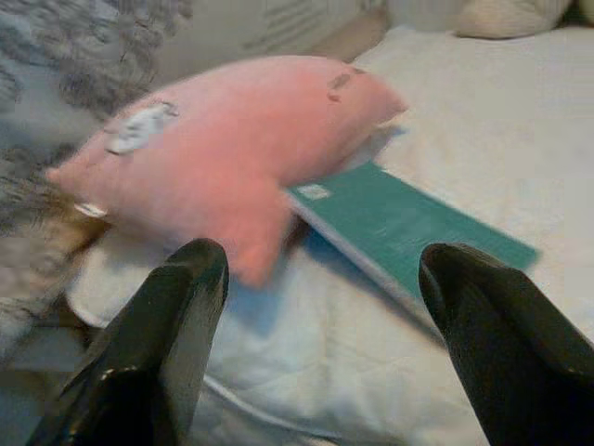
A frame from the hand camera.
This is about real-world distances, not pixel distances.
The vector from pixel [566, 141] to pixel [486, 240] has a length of 258 millimetres.
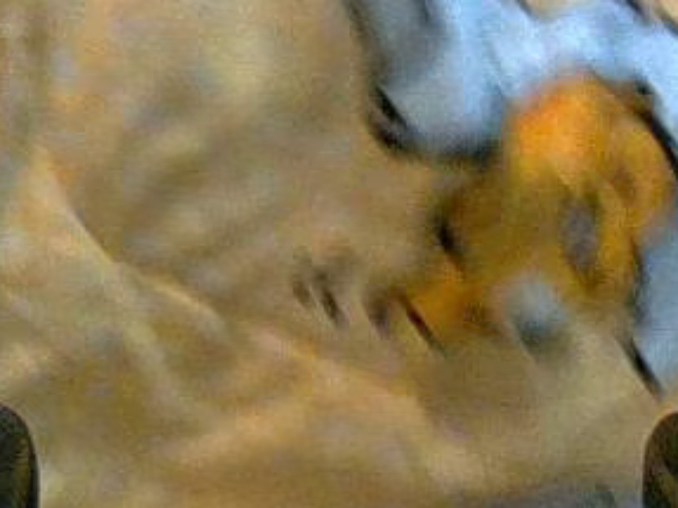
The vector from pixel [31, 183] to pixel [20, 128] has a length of 18 millimetres.
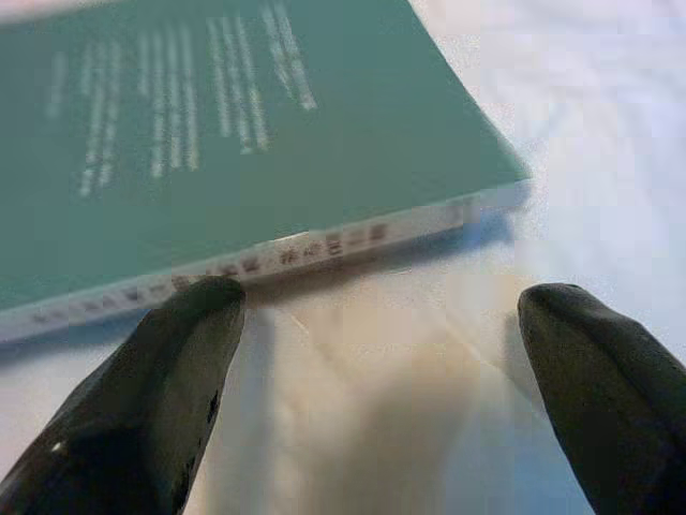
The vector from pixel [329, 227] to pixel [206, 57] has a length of 85 millimetres.
